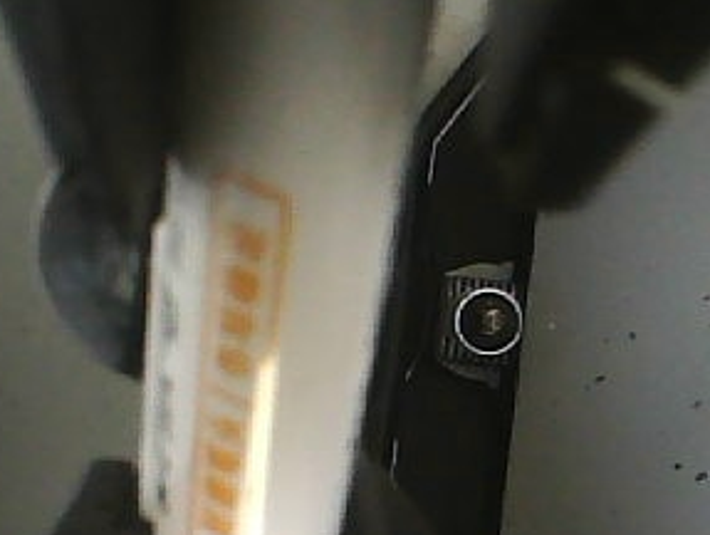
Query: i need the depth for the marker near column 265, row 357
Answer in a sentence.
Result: The marker near column 265, row 357 lies at roughly 79 mm from the camera.
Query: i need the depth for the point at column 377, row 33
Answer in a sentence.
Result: The point at column 377, row 33 lies at roughly 66 mm from the camera.
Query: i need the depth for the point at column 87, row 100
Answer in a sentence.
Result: The point at column 87, row 100 lies at roughly 61 mm from the camera.
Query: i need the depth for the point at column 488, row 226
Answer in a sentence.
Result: The point at column 488, row 226 lies at roughly 937 mm from the camera.
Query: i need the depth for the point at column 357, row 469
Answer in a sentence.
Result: The point at column 357, row 469 lies at roughly 109 mm from the camera.
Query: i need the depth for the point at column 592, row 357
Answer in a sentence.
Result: The point at column 592, row 357 lies at roughly 776 mm from the camera.
